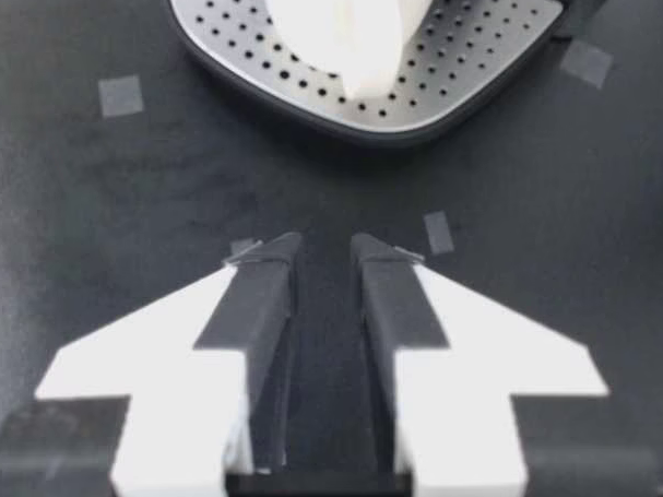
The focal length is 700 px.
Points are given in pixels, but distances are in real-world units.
How far off is the spot at [648, 409] from the spot at [307, 351]? A rough figure will do.
About 15cm apart.
In this picture, how far from the camera is the spot at [341, 459]? A rough figure will do.
Looks like 30cm.
What distance is there between the spot at [341, 459] and the spot at [248, 152]? A rough figure will do.
Straight line: 15cm.
Give me the range from the camera to the spot at [307, 351]. A rough figure will do.
It's roughly 31cm from the lens.
What is the depth value of the spot at [248, 152]? A rough figure will do.
I'd say 33cm.
